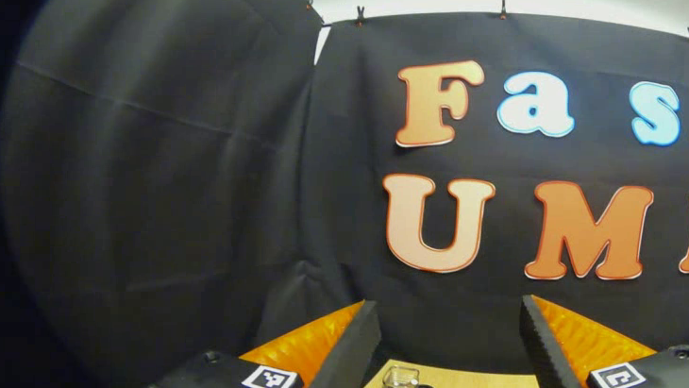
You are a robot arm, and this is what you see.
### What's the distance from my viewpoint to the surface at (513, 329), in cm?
About 60.4cm.

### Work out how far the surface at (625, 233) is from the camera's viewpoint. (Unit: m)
I'd say 0.456m.

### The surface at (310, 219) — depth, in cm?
Close to 86.6cm.

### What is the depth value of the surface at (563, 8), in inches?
I'd say 23.8in.

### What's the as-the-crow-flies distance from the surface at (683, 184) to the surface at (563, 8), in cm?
Estimated: 74.4cm.

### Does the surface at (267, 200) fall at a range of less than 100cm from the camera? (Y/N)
Y

